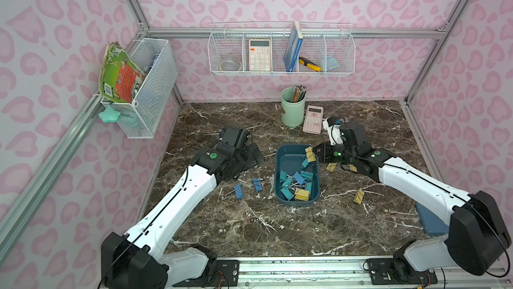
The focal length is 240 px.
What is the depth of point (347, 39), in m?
0.968
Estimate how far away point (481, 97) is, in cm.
83.9
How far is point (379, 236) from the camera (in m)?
0.823
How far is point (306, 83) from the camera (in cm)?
119.4
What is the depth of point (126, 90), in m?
0.772
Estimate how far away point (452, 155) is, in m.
0.977
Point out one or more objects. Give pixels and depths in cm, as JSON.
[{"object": "blue binder clip near box", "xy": [256, 182], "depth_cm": 94.0}, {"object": "yellow binder clip", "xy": [359, 197], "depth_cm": 89.2}, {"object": "blue binder clip", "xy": [239, 188], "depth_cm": 92.1}, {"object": "blue book", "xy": [293, 47], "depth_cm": 88.7}, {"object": "green red booklet", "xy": [119, 77], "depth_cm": 74.5}, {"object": "mint green pen cup", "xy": [293, 115], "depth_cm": 111.4}]
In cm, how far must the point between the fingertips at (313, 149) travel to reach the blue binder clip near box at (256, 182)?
26.9
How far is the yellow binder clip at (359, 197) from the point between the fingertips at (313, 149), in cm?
25.7
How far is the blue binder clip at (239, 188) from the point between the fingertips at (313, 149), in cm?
32.5
